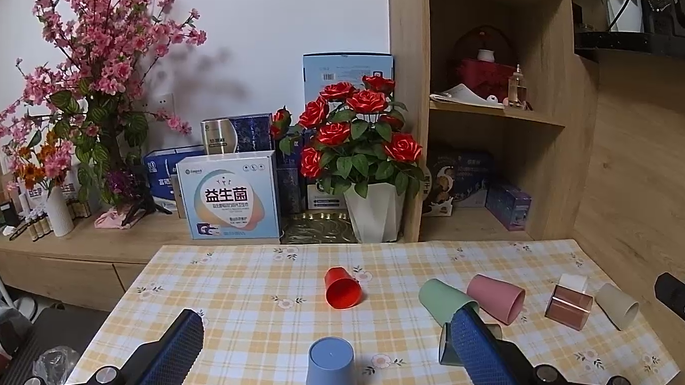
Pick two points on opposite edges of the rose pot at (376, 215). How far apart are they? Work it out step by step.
True size: about 13.3 cm
Edges: (349, 214), (401, 211)
Size in pixels = sqrt((401 - 349)^2 + (214 - 211)^2) = 52 px
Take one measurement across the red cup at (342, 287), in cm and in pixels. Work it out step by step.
True size: about 6.6 cm
Edges: (325, 289), (360, 286)
Size in pixels = sqrt((360 - 325)^2 + (289 - 286)^2) = 35 px
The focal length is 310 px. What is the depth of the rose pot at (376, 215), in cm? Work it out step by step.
Distance from the camera = focal length * true size / size in pixels = 310 * 13.3 / 52 = 79.3 cm
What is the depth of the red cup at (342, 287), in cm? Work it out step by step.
Distance from the camera = focal length * true size / size in pixels = 310 * 6.6 / 35 = 58.5 cm
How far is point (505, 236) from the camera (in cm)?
83.3
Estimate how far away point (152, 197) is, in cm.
103.7
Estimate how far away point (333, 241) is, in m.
0.846
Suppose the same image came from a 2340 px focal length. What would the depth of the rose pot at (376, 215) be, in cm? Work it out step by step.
Distance from the camera = focal length * true size / size in pixels = 2340 * 13.3 / 52 = 598.5 cm
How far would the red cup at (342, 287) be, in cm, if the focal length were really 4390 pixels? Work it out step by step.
Distance from the camera = focal length * true size / size in pixels = 4390 * 6.6 / 35 = 827.8 cm
